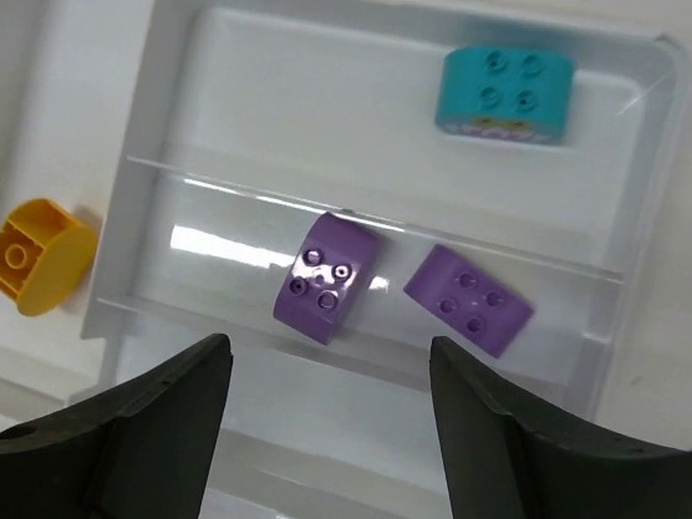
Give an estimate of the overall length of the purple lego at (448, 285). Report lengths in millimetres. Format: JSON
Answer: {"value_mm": 60}
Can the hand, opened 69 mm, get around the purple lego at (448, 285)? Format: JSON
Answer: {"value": true}
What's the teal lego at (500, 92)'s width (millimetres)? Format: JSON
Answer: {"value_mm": 59}
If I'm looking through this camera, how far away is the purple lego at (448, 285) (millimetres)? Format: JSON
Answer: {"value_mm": 246}
